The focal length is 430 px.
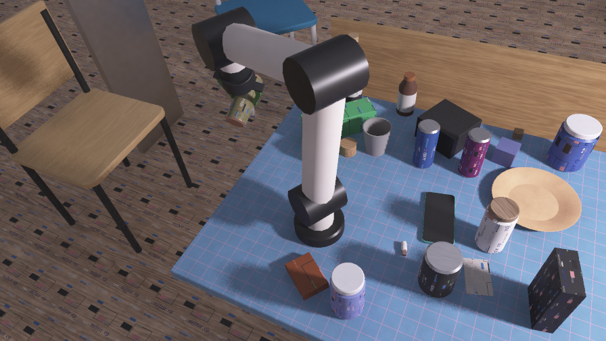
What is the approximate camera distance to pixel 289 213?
107.7 cm

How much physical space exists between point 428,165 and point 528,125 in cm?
51.6

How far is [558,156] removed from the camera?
1082mm

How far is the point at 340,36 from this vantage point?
2.156 ft

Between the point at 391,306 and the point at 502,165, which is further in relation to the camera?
the point at 502,165

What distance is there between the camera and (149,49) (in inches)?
79.67

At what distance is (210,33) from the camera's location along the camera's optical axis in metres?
0.770

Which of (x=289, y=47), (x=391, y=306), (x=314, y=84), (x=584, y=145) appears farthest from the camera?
(x=584, y=145)

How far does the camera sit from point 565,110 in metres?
1.321

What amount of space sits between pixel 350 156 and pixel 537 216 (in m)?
0.480

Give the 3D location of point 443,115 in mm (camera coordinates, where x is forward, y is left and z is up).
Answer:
(1170, -382, 150)

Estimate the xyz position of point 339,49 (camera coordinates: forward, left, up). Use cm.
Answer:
(63.0, -5.4, 17.8)

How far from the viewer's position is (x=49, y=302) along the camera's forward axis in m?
1.676

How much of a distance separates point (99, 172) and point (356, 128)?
2.953ft

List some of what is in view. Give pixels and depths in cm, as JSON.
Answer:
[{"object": "card", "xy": [477, 277], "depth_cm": 92.6}, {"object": "phone", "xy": [438, 218], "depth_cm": 102.6}, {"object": "can", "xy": [425, 143], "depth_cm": 107.2}]

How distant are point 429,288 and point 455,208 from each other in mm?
253

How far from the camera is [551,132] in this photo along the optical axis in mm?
1395
